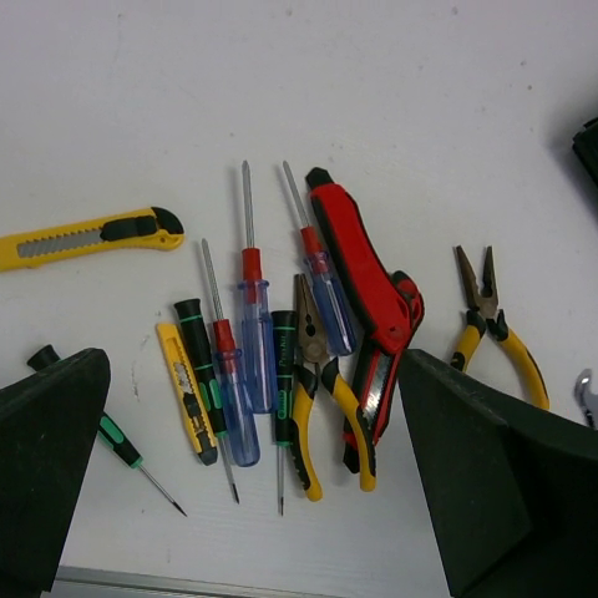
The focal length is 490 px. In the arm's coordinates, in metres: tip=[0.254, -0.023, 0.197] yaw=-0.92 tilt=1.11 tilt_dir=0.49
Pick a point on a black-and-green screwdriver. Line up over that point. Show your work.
Black-and-green screwdriver: at (45, 354)
Where the gripper would land: (176, 384)
Error right in the image ~ -0.082 m
Error up in the image ~ 0.017 m
Image right, in the arm's axes = (cos(yaw), sin(yaw)) = (cos(-0.92), sin(-0.92)) = (0.606, -0.796)
Image up, in the arm's axes = (-sin(yaw), cos(yaw)) = (0.796, 0.606)
Move = error right * image right + error up * image up = -0.082 * (0.606, -0.796) + 0.017 * (0.796, 0.606) = (-0.036, 0.076) m
Target = tip + move = (0.254, -0.023) + (-0.036, 0.076) = (0.218, 0.053) m
Distance to move = sqrt((-0.036)**2 + 0.076**2) = 0.084 m
Already lined up (within 0.02 m)? 0.084 >= 0.02, so no
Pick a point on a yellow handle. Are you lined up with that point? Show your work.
Yellow handle: at (305, 389)
Where the gripper would land: (176, 384)
Error right in the image ~ 0.092 m
Error up in the image ~ -0.003 m
Image right, in the arm's axes = (cos(yaw), sin(yaw)) = (cos(-0.92), sin(-0.92)) = (0.606, -0.796)
Image up, in the arm's axes = (-sin(yaw), cos(yaw)) = (0.796, 0.606)
Move = error right * image right + error up * image up = 0.092 * (0.606, -0.796) + (-0.003) * (0.796, 0.606) = (0.053, -0.075) m
Target = tip + move = (0.254, -0.023) + (0.053, -0.075) = (0.307, -0.098) m
Distance to move = sqrt(0.053**2 + (-0.075)**2) = 0.092 m
Lined up (within 0.02 m)? 0.092 >= 0.02, so no
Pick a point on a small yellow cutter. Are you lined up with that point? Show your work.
Small yellow cutter: at (150, 227)
Where the gripper would land: (176, 384)
Error right in the image ~ -0.022 m
Error up in the image ~ 0.106 m
Image right, in the arm's axes = (cos(yaw), sin(yaw)) = (cos(-0.92), sin(-0.92)) = (0.606, -0.796)
Image up, in the arm's axes = (-sin(yaw), cos(yaw)) = (0.796, 0.606)
Move = error right * image right + error up * image up = -0.022 * (0.606, -0.796) + 0.106 * (0.796, 0.606) = (0.071, 0.082) m
Target = tip + move = (0.254, -0.023) + (0.071, 0.082) = (0.325, 0.059) m
Distance to move = sqrt(0.071**2 + 0.082**2) = 0.108 m
Lined up (within 0.02 m)? 0.108 >= 0.02, so no
